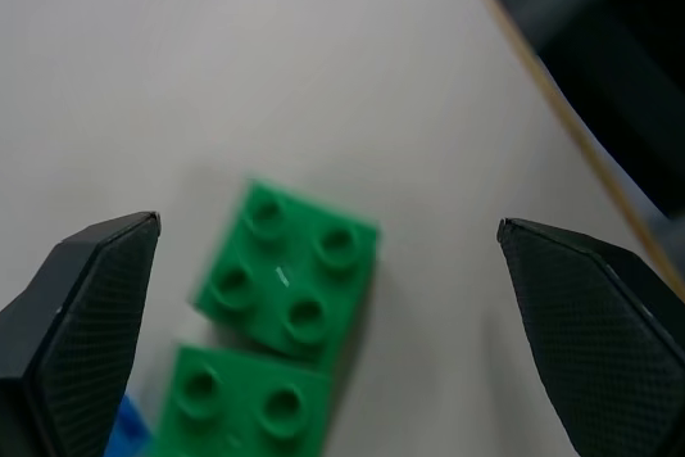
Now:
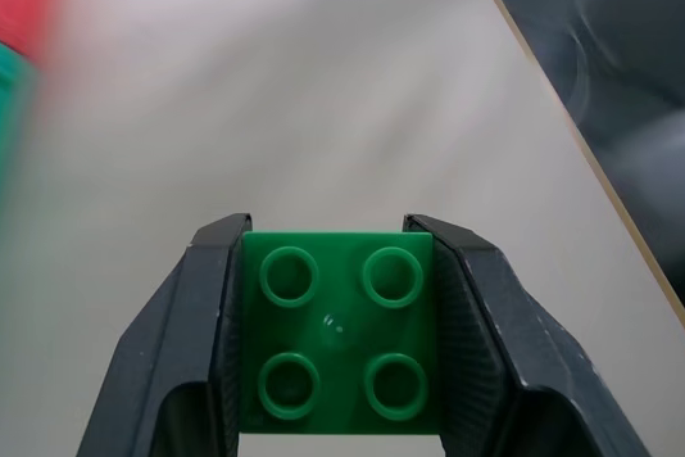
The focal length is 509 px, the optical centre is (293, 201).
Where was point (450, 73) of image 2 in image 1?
out of view
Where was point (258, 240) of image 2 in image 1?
on the gripper
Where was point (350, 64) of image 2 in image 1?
out of view
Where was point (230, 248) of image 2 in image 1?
on the gripper
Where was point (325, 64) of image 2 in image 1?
out of view
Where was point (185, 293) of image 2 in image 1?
on the gripper
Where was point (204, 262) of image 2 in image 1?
on the gripper
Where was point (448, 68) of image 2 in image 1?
out of view
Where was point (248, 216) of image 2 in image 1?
on the gripper
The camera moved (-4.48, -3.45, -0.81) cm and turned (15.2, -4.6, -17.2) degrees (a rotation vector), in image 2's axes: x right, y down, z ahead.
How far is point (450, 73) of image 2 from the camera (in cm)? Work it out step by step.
In image 1: out of view, so can't triangulate
Depth by eye ~ 22.6 cm
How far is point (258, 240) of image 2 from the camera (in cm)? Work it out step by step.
In image 1: it moves with the camera, so can't triangulate
Depth by eye ~ 8.3 cm
